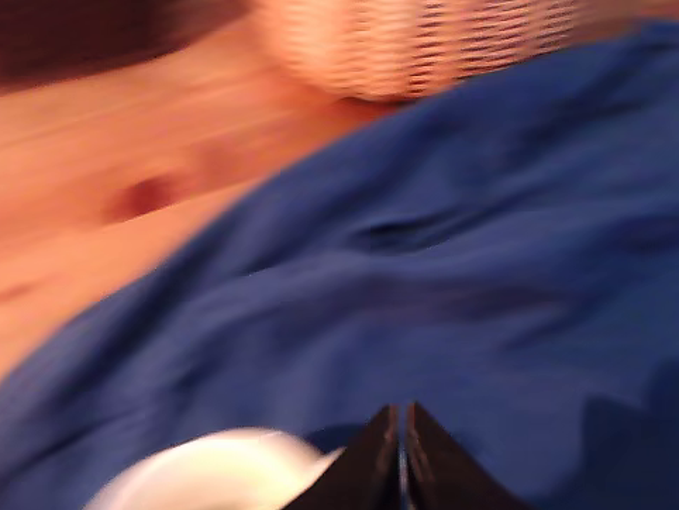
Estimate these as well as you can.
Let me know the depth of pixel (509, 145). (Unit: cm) 40.0 cm
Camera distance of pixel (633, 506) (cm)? 27.8 cm
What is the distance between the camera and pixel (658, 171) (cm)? 34.3 cm
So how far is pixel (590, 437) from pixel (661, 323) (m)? 0.083 m
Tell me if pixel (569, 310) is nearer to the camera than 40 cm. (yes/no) yes
